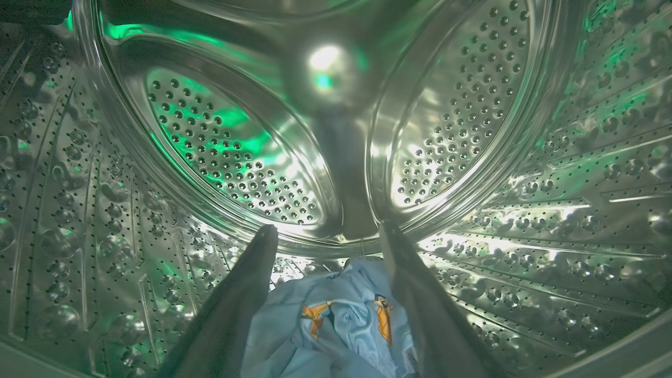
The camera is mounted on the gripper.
Let me know how far beyond the spot at [536, 207] the spot at [496, 197] sits along the viewing direction. A rough figure will do.
Answer:
4 cm
Which of the spot at [518, 184] and the spot at [609, 164] is the camera farther from?
Options: the spot at [518, 184] | the spot at [609, 164]
Answer:
the spot at [518, 184]
Which is closer to where the photo was taken from, the spot at [506, 196] or the spot at [553, 163]?
Options: the spot at [506, 196] | the spot at [553, 163]
Answer:
the spot at [553, 163]
What is the true 3D distance from the spot at [496, 197] to the spot at [516, 224]?
Options: 4 cm | 7 cm | 15 cm | 2 cm
Answer:
4 cm
Need depth of the spot at [516, 224] from the camera.
Options: 26 cm | 118 cm | 55 cm | 12 cm
Answer:
26 cm
Report the point-to-point distance between the spot at [536, 207] and the spot at [553, 163].
Options: 3 cm | 4 cm
Answer:
4 cm
